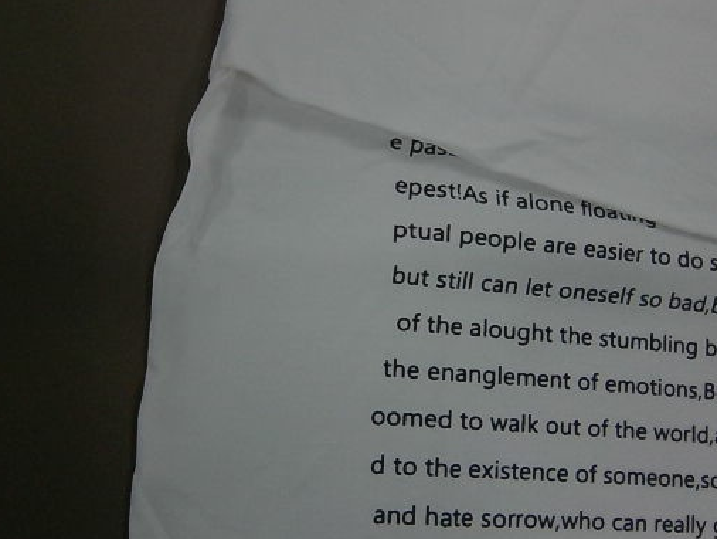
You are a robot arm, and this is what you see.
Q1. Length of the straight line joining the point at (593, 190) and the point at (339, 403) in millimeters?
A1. Approximately 171 millimetres.

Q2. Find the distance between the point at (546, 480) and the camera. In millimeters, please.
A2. Approximately 327 millimetres.

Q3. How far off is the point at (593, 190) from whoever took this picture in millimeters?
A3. Approximately 348 millimetres.

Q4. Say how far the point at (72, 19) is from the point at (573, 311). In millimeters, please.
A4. Approximately 281 millimetres.

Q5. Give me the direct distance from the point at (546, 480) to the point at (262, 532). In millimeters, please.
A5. Approximately 139 millimetres.

